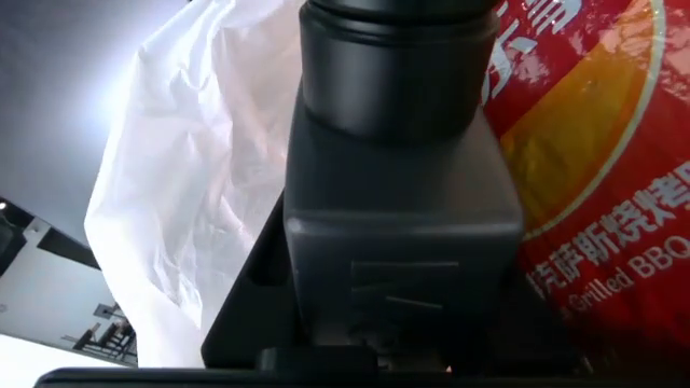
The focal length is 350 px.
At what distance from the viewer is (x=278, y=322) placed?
0.072m

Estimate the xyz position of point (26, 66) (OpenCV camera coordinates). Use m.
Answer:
(-0.319, -0.128, 0.353)

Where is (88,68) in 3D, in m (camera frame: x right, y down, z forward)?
(-0.252, -0.124, 0.347)

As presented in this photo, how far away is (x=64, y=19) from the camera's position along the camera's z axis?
1.033 ft

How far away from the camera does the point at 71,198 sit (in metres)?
0.480

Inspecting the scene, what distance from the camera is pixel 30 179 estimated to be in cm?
46.4

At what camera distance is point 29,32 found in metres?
0.328

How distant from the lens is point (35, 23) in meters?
0.320

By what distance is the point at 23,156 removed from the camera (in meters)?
0.439

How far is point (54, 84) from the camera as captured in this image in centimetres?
36.4

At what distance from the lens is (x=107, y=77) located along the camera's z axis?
35.2cm
